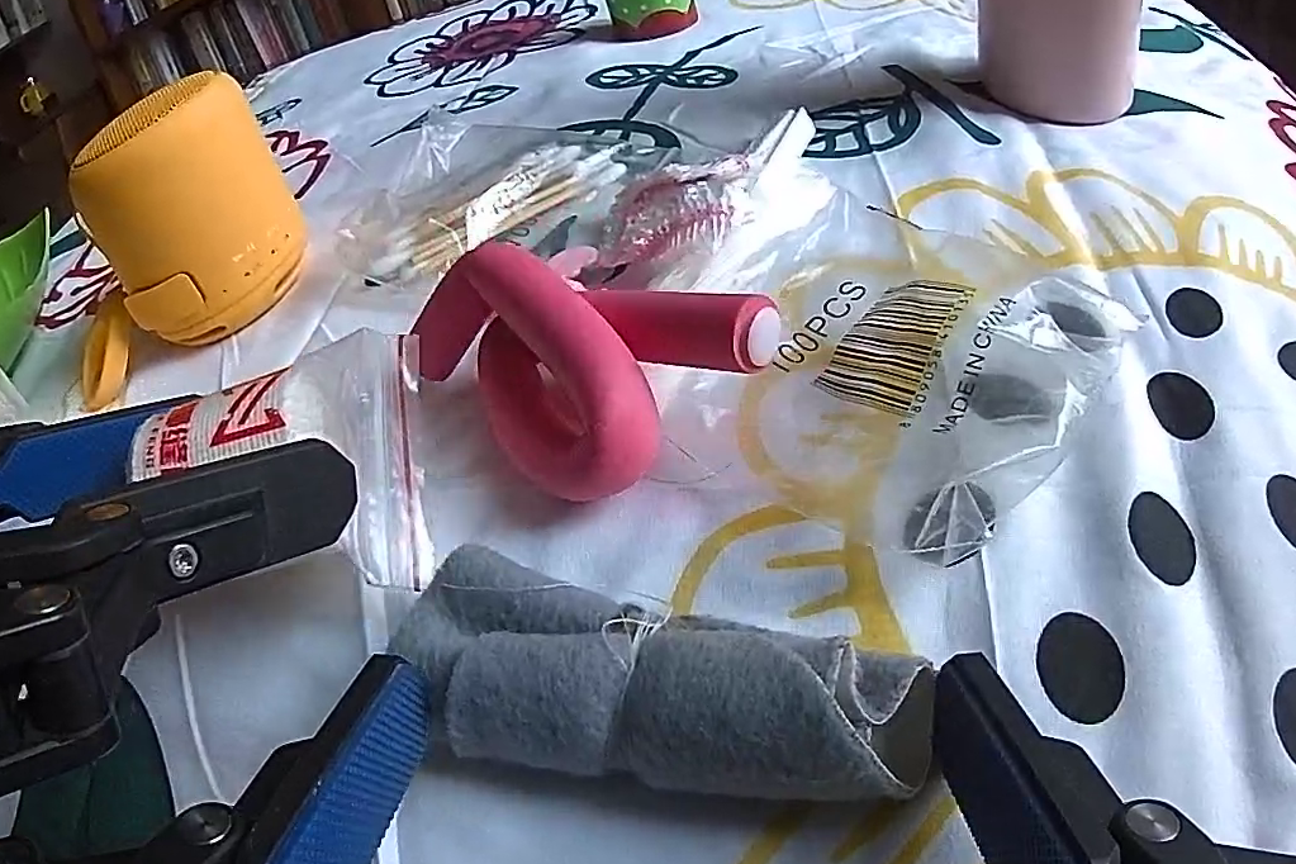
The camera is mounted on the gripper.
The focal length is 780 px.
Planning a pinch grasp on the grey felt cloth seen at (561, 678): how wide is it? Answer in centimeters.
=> Best guess: 2.6 centimeters.
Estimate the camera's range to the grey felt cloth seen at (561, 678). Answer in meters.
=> Its depth is about 0.112 meters.
